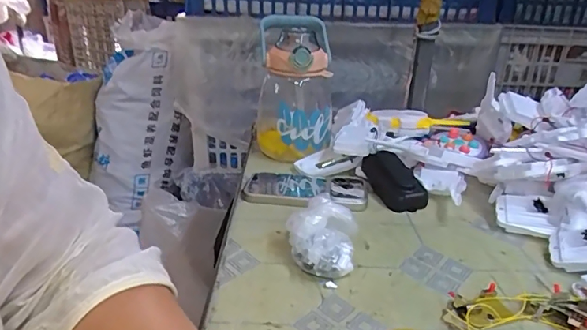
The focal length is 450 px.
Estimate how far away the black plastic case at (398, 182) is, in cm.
56.8
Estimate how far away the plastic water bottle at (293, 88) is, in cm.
66.6
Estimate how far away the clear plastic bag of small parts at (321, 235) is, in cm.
41.9
